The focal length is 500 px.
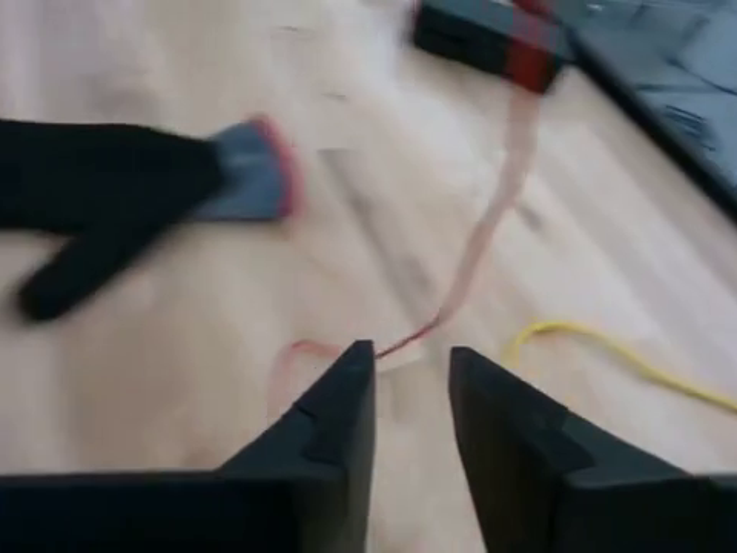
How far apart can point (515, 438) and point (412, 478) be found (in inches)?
6.70

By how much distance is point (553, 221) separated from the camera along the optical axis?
372 mm

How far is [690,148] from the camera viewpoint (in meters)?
0.471

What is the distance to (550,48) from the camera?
465 millimetres

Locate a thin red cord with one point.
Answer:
(481,231)

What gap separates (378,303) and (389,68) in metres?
0.251

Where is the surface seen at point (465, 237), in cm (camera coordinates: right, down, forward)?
(6.5, -2.6, 33.3)

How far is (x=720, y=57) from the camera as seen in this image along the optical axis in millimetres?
3149

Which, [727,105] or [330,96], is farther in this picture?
[727,105]

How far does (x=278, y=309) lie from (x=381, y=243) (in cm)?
8.3

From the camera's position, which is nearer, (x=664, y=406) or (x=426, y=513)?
(x=426, y=513)

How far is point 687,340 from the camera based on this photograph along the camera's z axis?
33.7cm

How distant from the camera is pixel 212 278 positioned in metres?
0.257

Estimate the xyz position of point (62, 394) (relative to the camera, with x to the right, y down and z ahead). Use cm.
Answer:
(-12.7, 4.9, 20.3)

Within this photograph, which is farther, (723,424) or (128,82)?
(128,82)

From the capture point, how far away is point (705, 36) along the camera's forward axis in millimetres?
3326

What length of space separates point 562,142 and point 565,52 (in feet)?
0.308

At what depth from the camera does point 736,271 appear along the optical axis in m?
0.406
